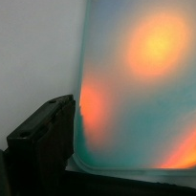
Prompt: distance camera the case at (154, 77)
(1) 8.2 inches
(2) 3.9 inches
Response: 2

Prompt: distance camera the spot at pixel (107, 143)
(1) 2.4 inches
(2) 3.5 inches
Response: 2

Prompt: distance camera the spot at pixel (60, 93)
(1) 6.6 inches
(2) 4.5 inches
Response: 2

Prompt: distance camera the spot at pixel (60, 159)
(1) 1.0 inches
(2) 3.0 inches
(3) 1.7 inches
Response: 2

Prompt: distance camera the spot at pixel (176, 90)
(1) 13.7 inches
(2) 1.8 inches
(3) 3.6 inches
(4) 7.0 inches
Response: 3

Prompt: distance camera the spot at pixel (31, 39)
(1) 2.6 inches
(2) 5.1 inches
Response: 2

